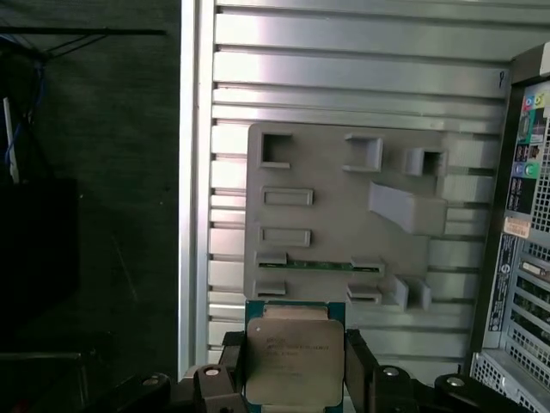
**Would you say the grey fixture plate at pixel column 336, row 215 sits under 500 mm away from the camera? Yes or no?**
yes

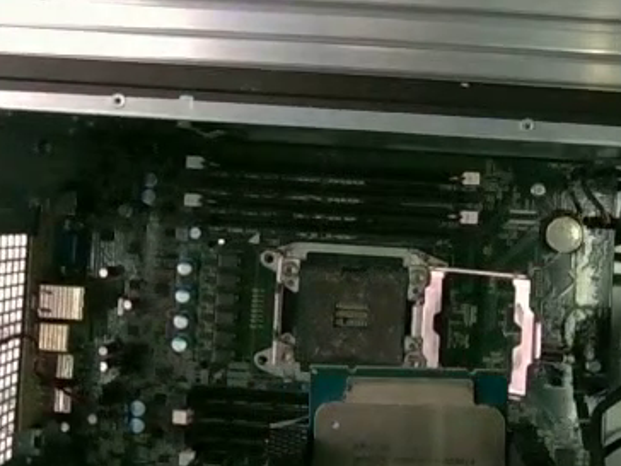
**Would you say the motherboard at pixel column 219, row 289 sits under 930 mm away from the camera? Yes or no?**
yes

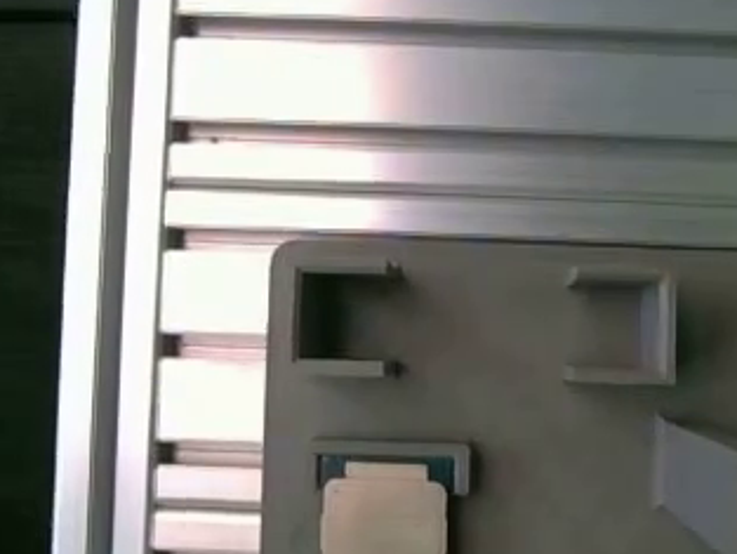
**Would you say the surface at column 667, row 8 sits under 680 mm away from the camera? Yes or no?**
yes

